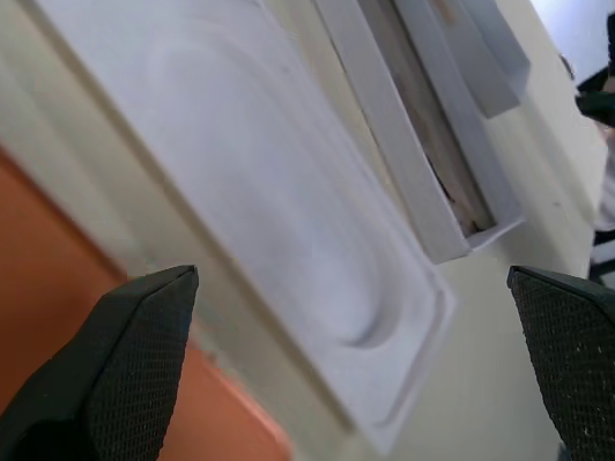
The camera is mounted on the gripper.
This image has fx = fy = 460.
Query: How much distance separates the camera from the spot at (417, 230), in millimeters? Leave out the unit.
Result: 232
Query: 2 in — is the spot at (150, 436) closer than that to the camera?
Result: Nope.
